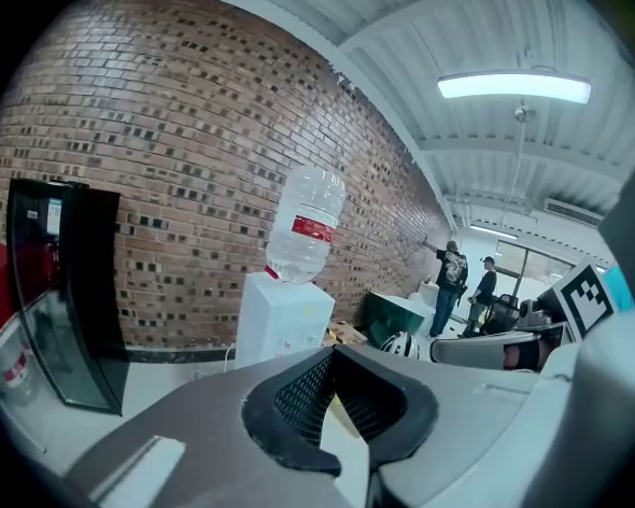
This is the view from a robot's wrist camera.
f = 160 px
The actual distance between the spot at (461, 247) and the spot at (381, 332) is close to 13 feet.
The range from the camera to the spot at (461, 247) is 11 feet.
The spot at (406, 245) lies at roughly 7 feet from the camera.
The photo places the spot at (371, 169) at a depth of 4 feet.
Looking at the spot at (304, 264) and the spot at (467, 214), the one further back is the spot at (467, 214).
Measured from the camera, the spot at (381, 332) is 5 feet away.
